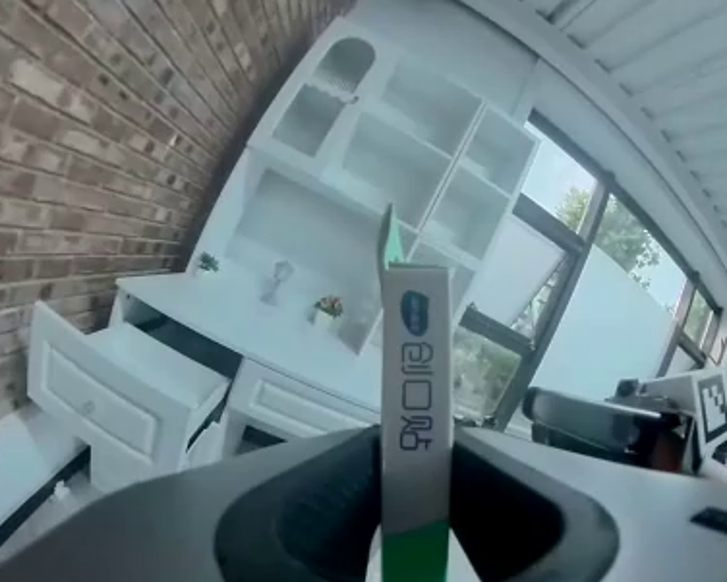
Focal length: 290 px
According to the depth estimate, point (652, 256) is 1.86 meters from the camera.
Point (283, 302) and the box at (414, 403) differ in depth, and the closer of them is the box at (414, 403).
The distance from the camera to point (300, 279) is 1.31 meters.
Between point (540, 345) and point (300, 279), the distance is 1.61 meters.
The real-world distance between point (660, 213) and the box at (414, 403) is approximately 3.08 meters.
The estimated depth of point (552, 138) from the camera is 1.67 meters.
